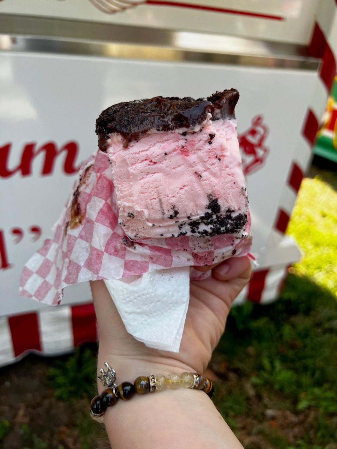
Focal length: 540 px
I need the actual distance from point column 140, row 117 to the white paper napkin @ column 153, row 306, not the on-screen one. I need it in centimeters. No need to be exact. 11 cm.
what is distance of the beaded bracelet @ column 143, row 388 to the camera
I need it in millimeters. 295 mm.
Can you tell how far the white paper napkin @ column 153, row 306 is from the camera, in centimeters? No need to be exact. 31 cm.
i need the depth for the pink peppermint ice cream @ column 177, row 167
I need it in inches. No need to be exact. 11 in.
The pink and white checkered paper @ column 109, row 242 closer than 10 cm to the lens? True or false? False.
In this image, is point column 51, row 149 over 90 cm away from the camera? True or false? False.
